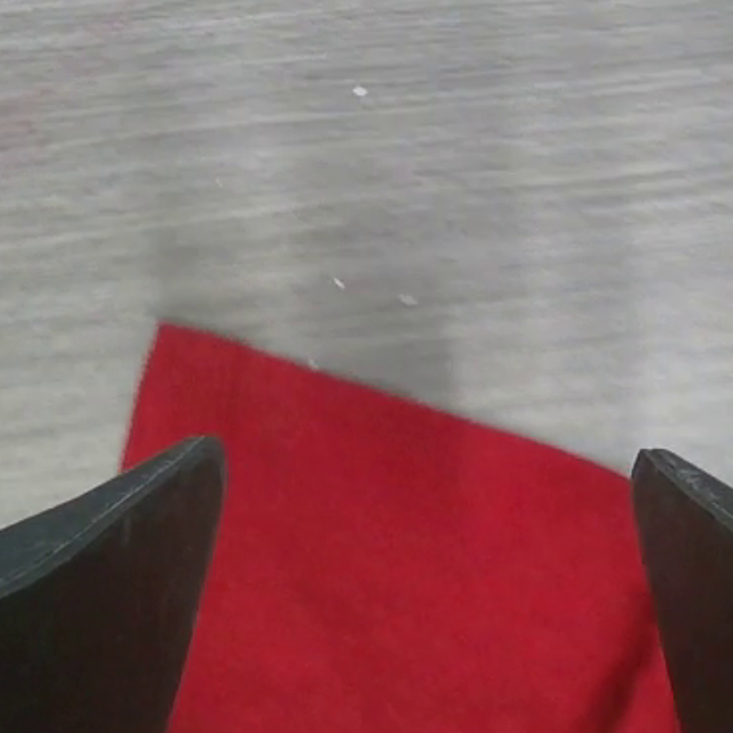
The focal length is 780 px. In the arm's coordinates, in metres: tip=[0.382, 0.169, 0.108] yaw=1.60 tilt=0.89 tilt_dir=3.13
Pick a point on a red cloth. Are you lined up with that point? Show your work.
Red cloth: pixel (428, 670)
Going straight down, the gripper lands at: (414, 434)
Offset right in the image ≈ 0.005 m
Offset up in the image ≈ -0.071 m
Image right, in the arm's axes = (cos(yaw), sin(yaw)) = (cos(1.60), sin(1.60)) = (-0.029, 1.000)
Image up, in the arm's axes = (-sin(yaw), cos(yaw)) = (-1.000, -0.029)
Move = offset right × image right + offset up × image up = 0.005 × (-0.029, 1.000) + (-0.071) × (-1.000, -0.029) = (0.071, 0.007) m
New position = tip + move = (0.382, 0.169) + (0.071, 0.007) = (0.453, 0.176) m
Distance to move = √(0.071² + 0.007²) = 0.071 m
Lined up (within 0.02 m)? 0.071 ≥ 0.02, so no
